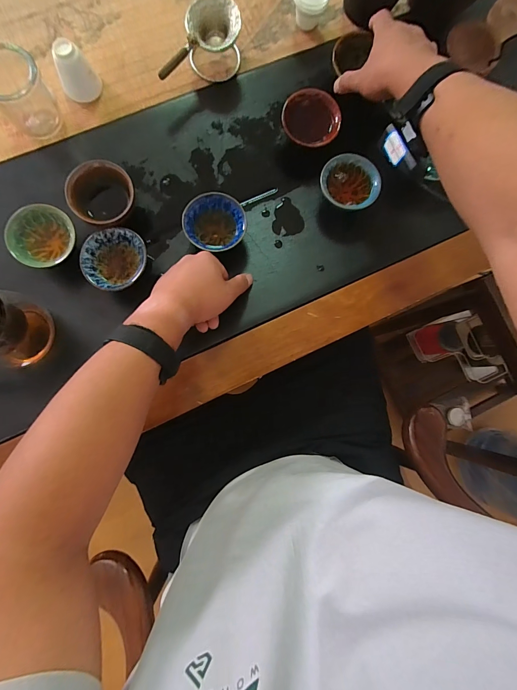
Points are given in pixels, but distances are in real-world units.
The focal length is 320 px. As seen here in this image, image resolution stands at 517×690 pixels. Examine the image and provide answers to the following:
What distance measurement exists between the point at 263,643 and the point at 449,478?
0.400 metres

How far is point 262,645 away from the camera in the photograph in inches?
8.09

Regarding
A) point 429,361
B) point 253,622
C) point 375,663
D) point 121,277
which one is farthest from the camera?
point 429,361

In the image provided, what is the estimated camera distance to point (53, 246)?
43.5 centimetres

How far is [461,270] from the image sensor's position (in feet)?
1.497

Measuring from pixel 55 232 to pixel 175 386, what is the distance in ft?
0.885

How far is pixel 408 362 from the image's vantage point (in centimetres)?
114.2

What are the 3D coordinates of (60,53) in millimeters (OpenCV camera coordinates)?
(-257, -379, 411)

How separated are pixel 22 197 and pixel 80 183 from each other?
4.84 inches

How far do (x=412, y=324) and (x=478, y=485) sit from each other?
1.984ft

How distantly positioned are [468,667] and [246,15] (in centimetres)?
76.3

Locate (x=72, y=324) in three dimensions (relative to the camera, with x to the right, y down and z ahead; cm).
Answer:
(-26.6, -2.9, 45.4)

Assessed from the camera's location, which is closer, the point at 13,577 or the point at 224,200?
the point at 13,577

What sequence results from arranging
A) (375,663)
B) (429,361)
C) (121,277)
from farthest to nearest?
(429,361) > (121,277) > (375,663)

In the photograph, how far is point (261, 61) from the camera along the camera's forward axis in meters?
0.489

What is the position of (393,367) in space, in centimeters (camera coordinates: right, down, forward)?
(49.1, 8.4, 115.4)

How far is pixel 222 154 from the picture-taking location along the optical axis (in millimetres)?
484

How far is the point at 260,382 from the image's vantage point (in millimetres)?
636

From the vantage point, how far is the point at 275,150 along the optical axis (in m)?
0.493

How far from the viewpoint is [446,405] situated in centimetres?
103.0

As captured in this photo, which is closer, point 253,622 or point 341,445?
point 253,622

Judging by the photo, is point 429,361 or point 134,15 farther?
point 429,361

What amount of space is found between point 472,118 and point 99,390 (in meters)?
0.406
